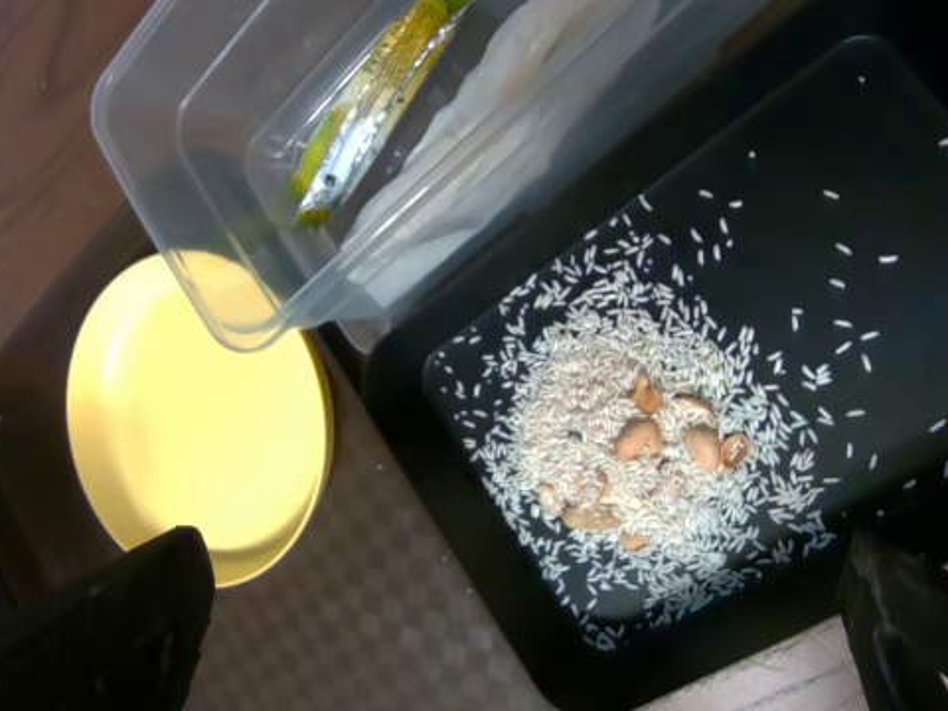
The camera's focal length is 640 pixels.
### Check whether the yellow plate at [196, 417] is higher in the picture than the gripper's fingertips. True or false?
True

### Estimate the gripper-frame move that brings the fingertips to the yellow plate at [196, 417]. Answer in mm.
Left 188 millimeters, down 116 millimeters, forward 247 millimeters

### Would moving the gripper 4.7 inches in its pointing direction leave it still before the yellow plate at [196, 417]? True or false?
True

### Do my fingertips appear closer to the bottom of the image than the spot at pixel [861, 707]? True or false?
False

